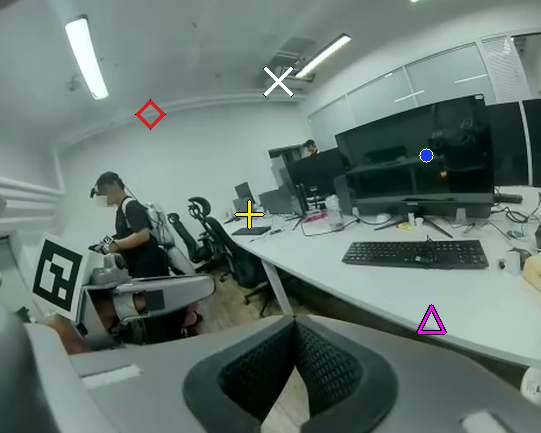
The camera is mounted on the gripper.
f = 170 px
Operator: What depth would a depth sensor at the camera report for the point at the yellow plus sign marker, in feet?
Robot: About 8.1 feet
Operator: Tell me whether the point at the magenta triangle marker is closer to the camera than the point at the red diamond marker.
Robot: Yes
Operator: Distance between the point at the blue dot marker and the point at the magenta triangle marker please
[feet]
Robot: About 1.8 feet
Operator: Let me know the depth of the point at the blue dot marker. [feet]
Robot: About 1.5 feet
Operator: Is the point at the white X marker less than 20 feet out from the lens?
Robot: Yes
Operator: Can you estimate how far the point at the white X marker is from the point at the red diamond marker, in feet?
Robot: About 8.4 feet
